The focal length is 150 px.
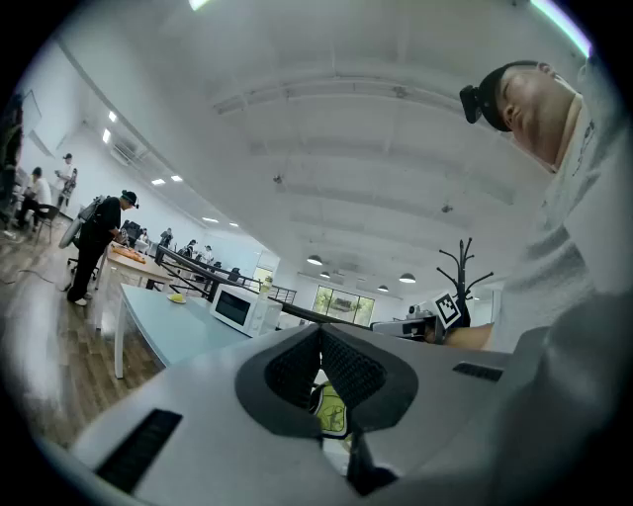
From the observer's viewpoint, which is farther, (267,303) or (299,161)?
(299,161)

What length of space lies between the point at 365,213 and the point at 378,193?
808mm

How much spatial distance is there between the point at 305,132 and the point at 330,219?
275.5cm

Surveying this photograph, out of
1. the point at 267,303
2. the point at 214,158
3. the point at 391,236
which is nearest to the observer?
the point at 267,303

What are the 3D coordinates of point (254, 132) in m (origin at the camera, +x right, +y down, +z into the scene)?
(-1.175, -2.280, 2.279)

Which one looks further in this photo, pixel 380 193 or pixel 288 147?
pixel 380 193

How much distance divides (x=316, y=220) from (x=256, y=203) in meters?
1.97

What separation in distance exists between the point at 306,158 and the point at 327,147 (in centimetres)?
57.1

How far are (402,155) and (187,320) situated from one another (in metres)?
3.33

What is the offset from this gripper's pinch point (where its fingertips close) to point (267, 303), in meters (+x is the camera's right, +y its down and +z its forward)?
(-0.318, 0.273, 0.786)

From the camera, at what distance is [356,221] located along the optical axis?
433.4 cm

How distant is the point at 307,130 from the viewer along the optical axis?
215.2 centimetres

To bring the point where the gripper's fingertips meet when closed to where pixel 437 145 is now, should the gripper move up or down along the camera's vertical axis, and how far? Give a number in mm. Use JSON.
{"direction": "up", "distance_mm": 1725}

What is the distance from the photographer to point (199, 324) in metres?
0.70

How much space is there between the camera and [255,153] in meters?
2.77

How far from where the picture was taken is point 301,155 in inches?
104.68

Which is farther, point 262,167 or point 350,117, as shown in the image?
point 262,167

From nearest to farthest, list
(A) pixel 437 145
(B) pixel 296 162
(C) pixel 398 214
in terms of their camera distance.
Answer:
(A) pixel 437 145 < (B) pixel 296 162 < (C) pixel 398 214

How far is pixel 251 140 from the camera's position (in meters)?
2.47

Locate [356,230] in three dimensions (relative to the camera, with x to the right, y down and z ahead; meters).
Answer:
(1.267, -0.692, 4.629)

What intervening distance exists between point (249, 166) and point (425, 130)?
11.086ft

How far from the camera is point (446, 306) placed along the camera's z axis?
22.1 cm

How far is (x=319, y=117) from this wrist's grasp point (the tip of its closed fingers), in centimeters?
280.2

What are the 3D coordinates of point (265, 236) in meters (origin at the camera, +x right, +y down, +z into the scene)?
(-1.593, -0.496, 4.528)

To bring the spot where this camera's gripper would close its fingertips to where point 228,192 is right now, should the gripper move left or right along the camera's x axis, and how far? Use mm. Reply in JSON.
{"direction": "left", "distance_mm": 1806}

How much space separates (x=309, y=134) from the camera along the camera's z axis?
7.285 feet

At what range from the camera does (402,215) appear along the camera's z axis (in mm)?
3459
